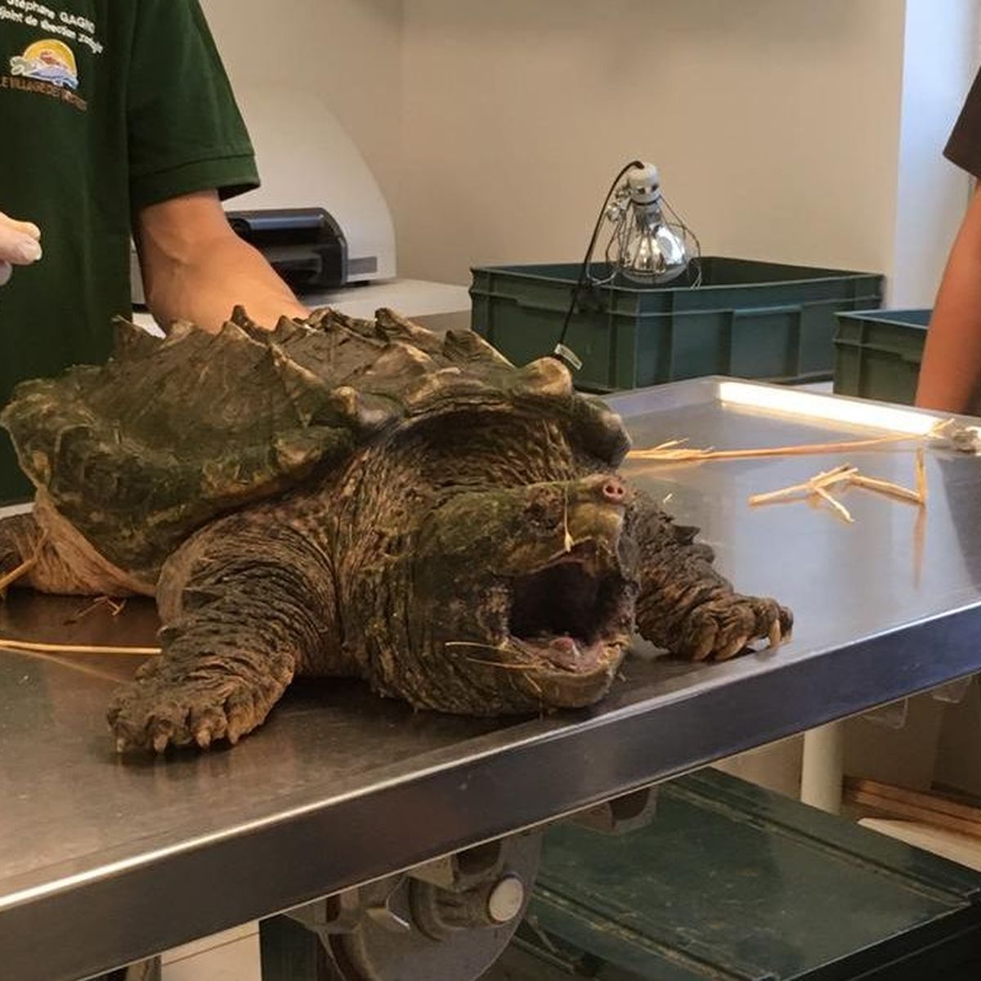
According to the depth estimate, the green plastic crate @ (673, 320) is 11 ft from the camera.
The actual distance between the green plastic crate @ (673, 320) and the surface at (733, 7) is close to 2 ft.
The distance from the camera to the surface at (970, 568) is 6 ft.
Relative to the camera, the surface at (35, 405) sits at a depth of 6 ft.
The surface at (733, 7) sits 12 ft from the camera.
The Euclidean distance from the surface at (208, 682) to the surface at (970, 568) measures 2 ft.
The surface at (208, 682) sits 5 ft from the camera.
